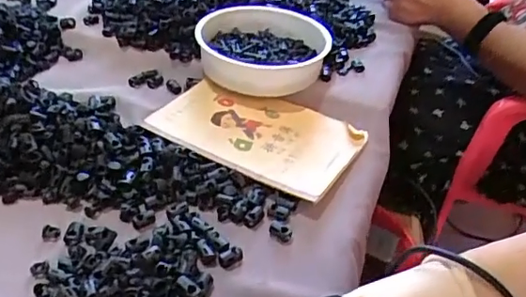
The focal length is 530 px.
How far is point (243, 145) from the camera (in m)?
0.572
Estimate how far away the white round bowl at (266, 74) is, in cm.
66.8
